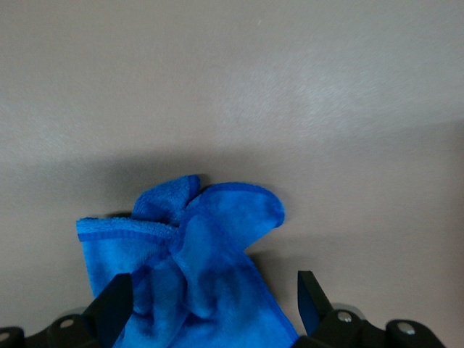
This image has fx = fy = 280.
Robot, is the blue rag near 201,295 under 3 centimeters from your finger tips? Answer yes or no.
Yes
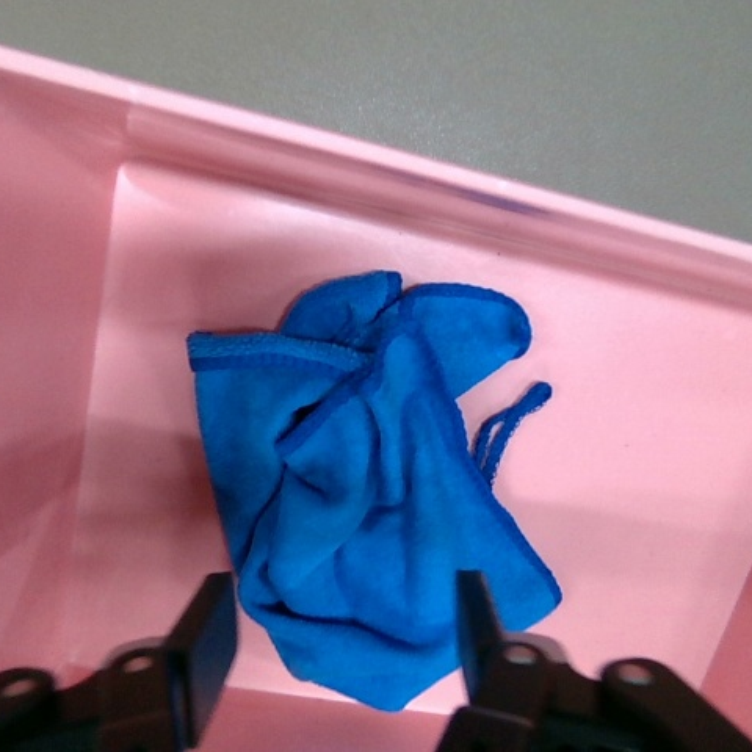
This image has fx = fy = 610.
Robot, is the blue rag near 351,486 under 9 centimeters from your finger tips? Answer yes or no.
Yes
